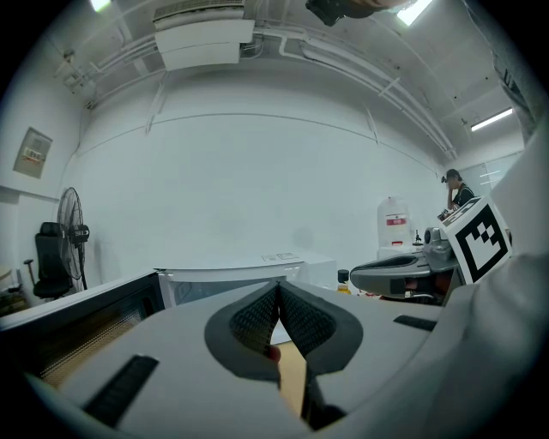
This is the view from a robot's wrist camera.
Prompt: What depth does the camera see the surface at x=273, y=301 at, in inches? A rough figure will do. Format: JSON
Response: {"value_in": 4}

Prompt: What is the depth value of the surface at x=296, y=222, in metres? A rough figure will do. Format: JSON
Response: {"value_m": 0.99}

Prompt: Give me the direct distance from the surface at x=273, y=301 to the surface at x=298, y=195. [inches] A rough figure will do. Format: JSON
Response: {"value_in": 38}

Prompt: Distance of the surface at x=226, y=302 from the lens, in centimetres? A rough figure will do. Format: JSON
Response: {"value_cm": 7}

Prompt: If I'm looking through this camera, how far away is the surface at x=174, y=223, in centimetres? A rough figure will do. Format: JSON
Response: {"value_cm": 82}

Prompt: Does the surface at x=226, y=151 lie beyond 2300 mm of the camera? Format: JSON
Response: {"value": false}

